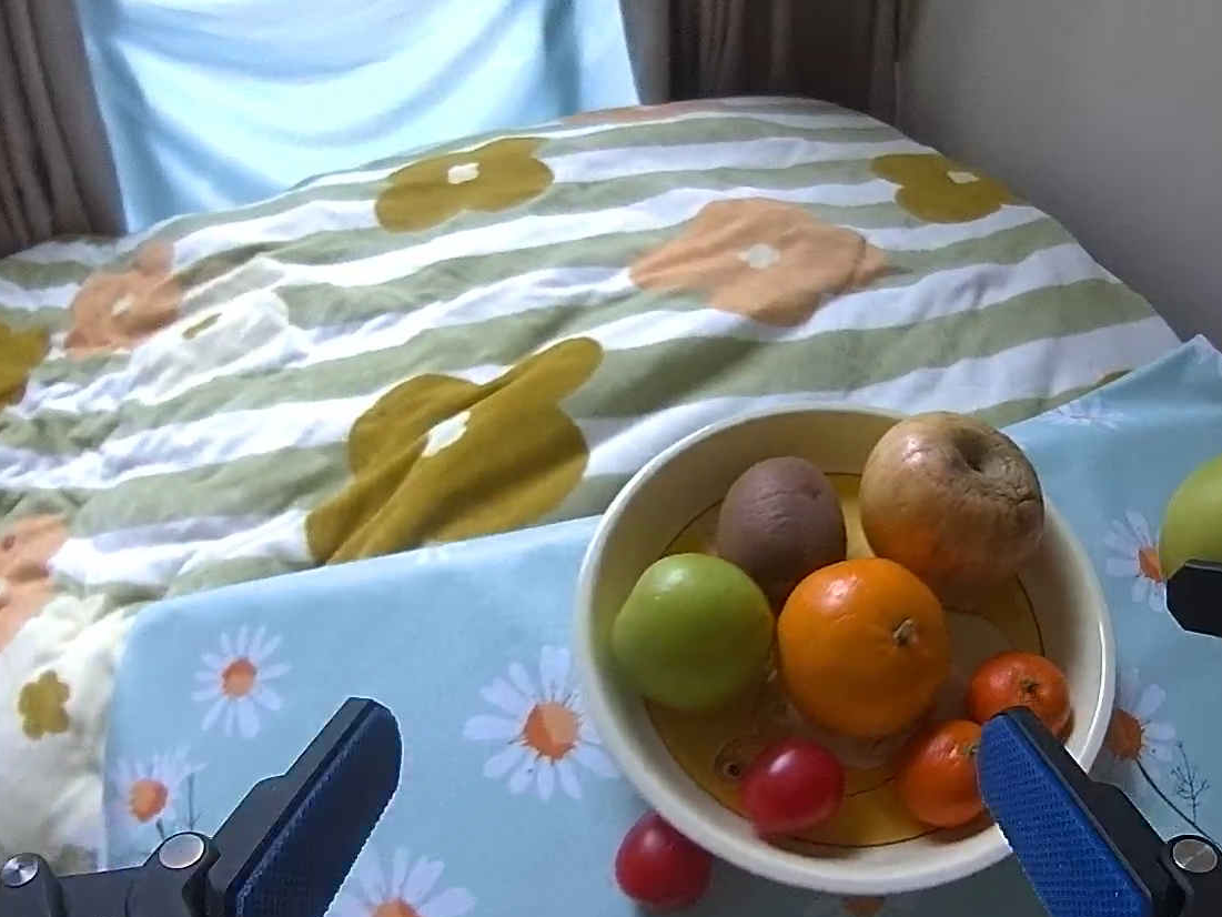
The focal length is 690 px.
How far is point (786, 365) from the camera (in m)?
0.640
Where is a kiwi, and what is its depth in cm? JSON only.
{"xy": [781, 515], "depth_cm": 24.7}
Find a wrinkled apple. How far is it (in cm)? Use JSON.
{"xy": [953, 504], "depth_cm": 22.0}
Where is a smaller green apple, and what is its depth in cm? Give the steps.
Location: (693, 632)
Endpoints: (627, 597), (765, 675)
Span in the image = sqrt((765 - 627)^2 + (675 - 597)^2) = 159 px
Physical span: about 5.2 cm
Distance from the camera = focal length * physical span / span in the image = 690 * 5.2 / 159 = 22.6 cm
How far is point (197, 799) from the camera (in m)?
0.208
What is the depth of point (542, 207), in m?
0.826
